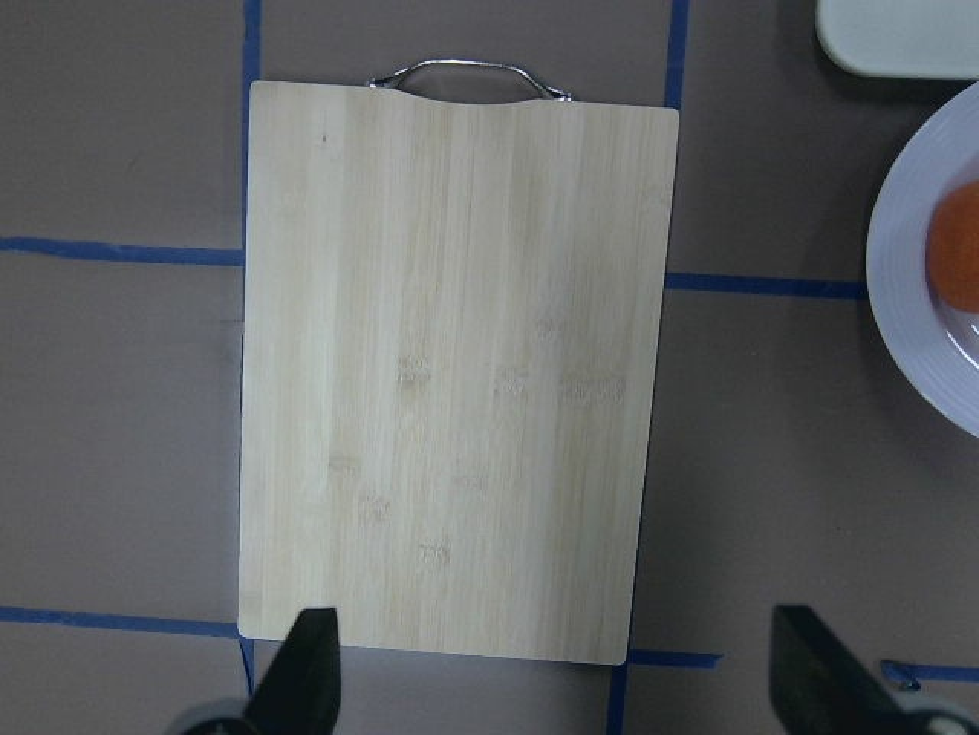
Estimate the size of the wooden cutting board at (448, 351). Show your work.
Physical size: about 32.8 cm
Opposite edges: (428, 649), (465, 104)
Apparent size = sqrt((465 - 428)^2 + (649 - 104)^2) = 546 px
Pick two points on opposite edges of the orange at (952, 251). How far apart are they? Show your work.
Physical size: about 6.1 cm
Opposite edges: (952, 192), (952, 305)
Apparent size = 305 - 192 = 113 px
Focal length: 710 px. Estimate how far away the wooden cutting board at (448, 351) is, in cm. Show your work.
Depth = focal length * physical size / apparent size = 710 * 32.8 / 546 = 42.7 cm
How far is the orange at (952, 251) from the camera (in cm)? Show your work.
Depth = focal length * physical size / apparent size = 710 * 6.1 / 113 = 38.3 cm
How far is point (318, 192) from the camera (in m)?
0.41
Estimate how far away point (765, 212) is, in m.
0.41
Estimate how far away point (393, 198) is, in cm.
40.7
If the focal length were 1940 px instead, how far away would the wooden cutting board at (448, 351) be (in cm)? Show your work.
Depth = focal length * physical size / apparent size = 1940 * 32.8 / 546 = 116.5 cm
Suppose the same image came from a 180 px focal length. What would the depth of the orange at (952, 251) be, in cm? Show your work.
Depth = focal length * physical size / apparent size = 180 * 6.1 / 113 = 9.7 cm
